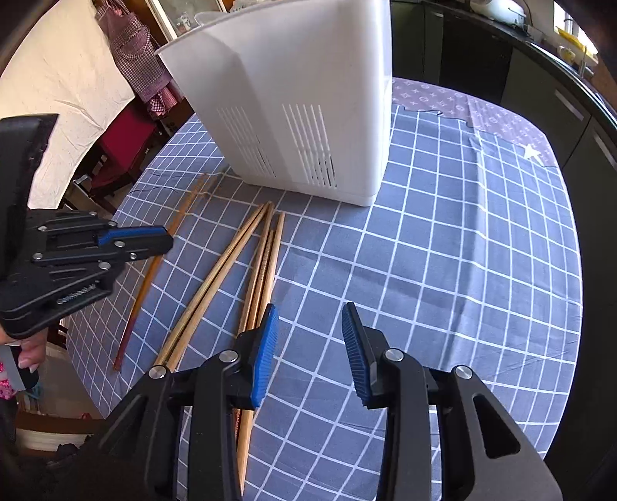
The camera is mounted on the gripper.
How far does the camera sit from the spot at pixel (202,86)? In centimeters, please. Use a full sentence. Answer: The estimated depth of the spot at pixel (202,86) from the camera is 11.4 centimeters.
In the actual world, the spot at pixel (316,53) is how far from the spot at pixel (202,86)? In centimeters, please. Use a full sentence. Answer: Measured point to point, the spot at pixel (316,53) and the spot at pixel (202,86) are 8.3 centimeters apart.
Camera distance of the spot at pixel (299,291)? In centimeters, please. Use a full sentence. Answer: Looking through the camera, the spot at pixel (299,291) is about 17.0 centimeters away.
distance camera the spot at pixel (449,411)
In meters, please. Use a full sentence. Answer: The camera is separated from the spot at pixel (449,411) by 0.054 meters.
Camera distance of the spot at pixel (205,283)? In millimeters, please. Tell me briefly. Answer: The depth of the spot at pixel (205,283) is 186 millimeters.
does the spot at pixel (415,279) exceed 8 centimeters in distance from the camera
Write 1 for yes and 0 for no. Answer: 1
